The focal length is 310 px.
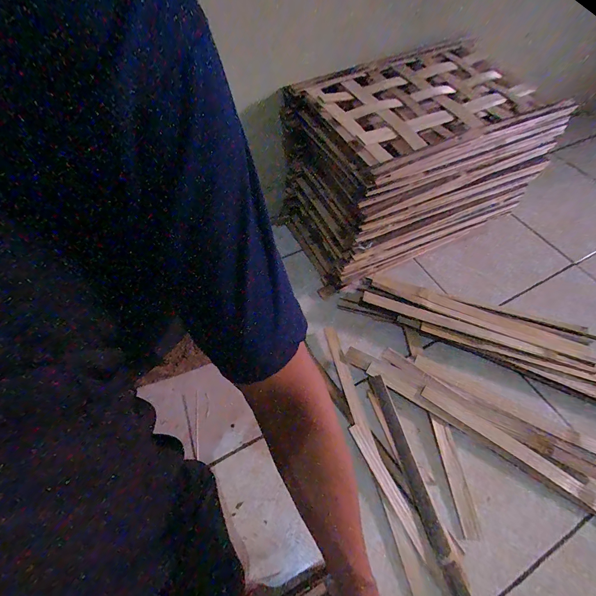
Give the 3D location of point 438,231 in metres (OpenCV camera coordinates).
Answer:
(0.256, -0.121, 0.558)

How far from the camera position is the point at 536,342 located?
50.9 cm

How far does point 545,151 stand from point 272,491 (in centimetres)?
68.2

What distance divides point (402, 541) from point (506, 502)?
6.15 inches

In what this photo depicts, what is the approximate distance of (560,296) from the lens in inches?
25.27

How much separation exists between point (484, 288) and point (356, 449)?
1.596ft

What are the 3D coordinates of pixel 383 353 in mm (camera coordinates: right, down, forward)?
(144, 95, 521)

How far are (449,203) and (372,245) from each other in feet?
0.485

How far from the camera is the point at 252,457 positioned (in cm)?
46.7

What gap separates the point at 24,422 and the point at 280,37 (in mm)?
546

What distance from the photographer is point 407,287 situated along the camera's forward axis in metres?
0.574

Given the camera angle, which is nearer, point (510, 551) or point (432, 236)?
point (510, 551)

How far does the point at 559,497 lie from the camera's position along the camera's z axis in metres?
0.421

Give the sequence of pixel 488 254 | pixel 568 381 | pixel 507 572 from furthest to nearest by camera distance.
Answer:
pixel 488 254 > pixel 568 381 > pixel 507 572

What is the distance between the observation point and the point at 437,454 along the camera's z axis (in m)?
0.453

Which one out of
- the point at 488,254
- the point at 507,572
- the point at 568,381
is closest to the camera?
the point at 507,572

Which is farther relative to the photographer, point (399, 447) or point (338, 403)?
point (338, 403)

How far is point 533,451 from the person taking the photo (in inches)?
17.51

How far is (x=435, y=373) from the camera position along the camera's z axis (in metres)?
0.504

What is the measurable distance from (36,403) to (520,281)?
0.868 m

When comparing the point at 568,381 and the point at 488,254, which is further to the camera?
the point at 488,254

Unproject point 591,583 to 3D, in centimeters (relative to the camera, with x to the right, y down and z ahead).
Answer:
(36.9, 35.9, 38.6)

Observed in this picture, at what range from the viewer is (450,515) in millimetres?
416
